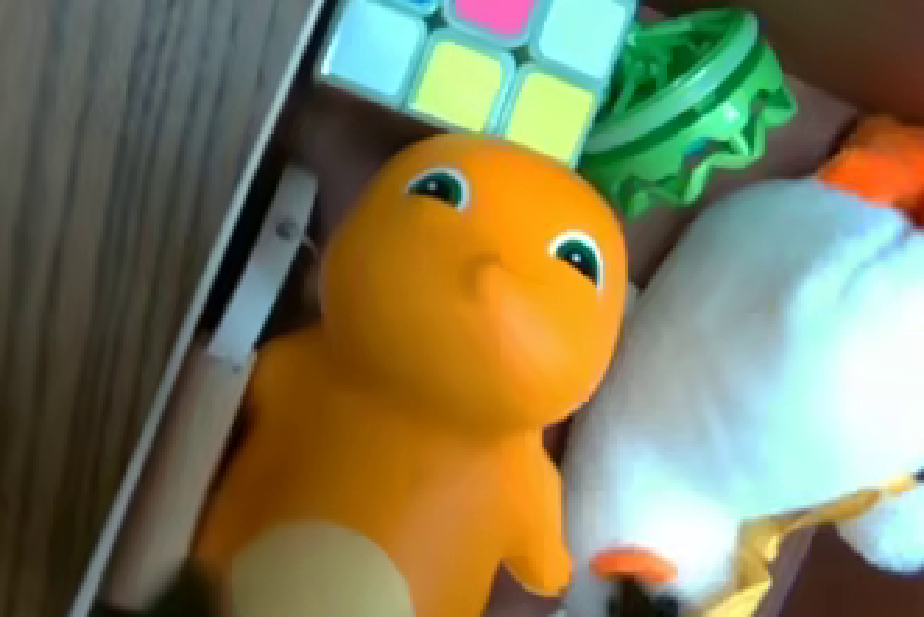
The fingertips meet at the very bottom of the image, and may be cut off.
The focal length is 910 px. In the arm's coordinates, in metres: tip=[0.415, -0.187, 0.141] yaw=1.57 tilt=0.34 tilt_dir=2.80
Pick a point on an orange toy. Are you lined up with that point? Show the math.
Orange toy: at (389, 492)
Going straight down, the gripper lands at: (357, 400)
Offset right in the picture ~ 0.005 m
Offset up in the picture ~ -0.017 m
Picture right, in the arm's axes = (cos(yaw), sin(yaw)) = (cos(1.57), sin(1.57)) = (0.001, 1.000)
Picture up, in the arm's axes = (-sin(yaw), cos(yaw)) = (-1.000, 0.001)
Move = offset right * picture right + offset up * picture up = 0.005 * (0.001, 1.000) + (-0.017) * (-1.000, 0.001) = (0.017, 0.005) m
Target = tip + move = (0.415, -0.187) + (0.017, 0.005) = (0.432, -0.182) m
Length of the move = sqrt(0.017**2 + 0.005**2) = 0.018 m
Lined up (within 0.02 m)? 0.018 < 0.02, so yes
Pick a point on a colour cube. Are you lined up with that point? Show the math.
Colour cube: at (487, 4)
Going straight down, the gripper lands at: (357, 400)
Offset right in the picture ~ 0.026 m
Offset up in the picture ~ 0.078 m
Picture right, in the arm's axes = (cos(yaw), sin(yaw)) = (cos(1.57), sin(1.57)) = (0.001, 1.000)
Picture up, in the arm's axes = (-sin(yaw), cos(yaw)) = (-1.000, 0.001)
Move = offset right * picture right + offset up * picture up = 0.026 * (0.001, 1.000) + 0.078 * (-1.000, 0.001) = (-0.078, 0.026) m
Target = tip + move = (0.415, -0.187) + (-0.078, 0.026) = (0.337, -0.161) m
Length of the move = sqrt((-0.078)**2 + 0.026**2) = 0.082 m
Lined up (within 0.02 m)? 0.082 >= 0.02, so no
